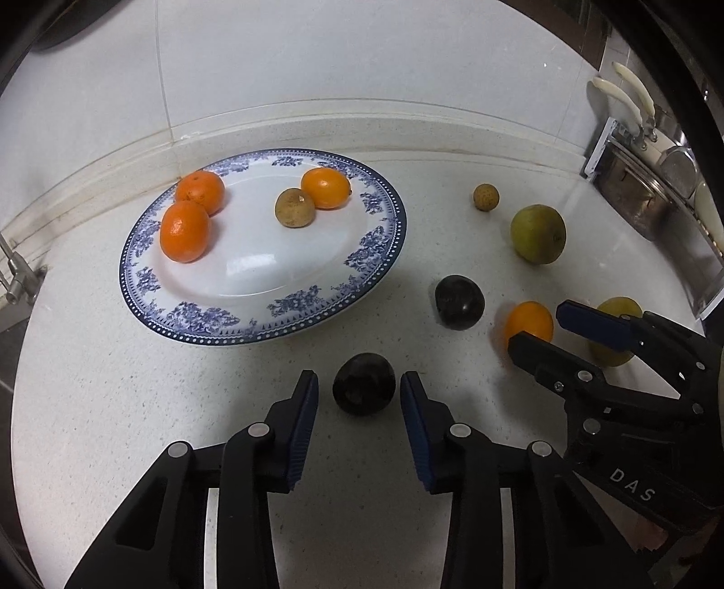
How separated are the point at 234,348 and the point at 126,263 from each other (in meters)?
0.113

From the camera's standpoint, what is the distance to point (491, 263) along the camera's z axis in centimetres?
18.8

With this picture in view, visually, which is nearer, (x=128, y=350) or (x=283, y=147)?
(x=128, y=350)

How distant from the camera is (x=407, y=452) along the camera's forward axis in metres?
0.111

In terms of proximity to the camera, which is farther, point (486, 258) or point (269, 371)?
point (486, 258)

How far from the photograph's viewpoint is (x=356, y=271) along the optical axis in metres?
0.154

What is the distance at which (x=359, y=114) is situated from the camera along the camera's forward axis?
25.0cm

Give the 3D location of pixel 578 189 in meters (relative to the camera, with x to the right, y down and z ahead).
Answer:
(0.385, -0.206, 0.340)

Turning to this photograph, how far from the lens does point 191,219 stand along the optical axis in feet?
0.464

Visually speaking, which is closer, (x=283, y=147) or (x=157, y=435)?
(x=157, y=435)

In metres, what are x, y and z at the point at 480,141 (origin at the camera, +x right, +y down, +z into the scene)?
(0.167, -0.226, 0.305)

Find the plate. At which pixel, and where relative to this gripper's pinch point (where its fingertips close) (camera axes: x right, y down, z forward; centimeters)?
[371,254], offset (0.8, -6.6, 3.2)

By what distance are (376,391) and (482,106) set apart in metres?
0.379

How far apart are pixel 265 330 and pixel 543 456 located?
0.404 feet

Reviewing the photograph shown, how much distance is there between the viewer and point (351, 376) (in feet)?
0.351

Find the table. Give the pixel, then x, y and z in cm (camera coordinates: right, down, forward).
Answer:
(136, 408), at (-11.7, 5.3, 10.4)

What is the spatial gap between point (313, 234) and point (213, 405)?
0.409ft

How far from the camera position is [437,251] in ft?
0.618

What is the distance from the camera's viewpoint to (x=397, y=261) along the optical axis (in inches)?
7.00
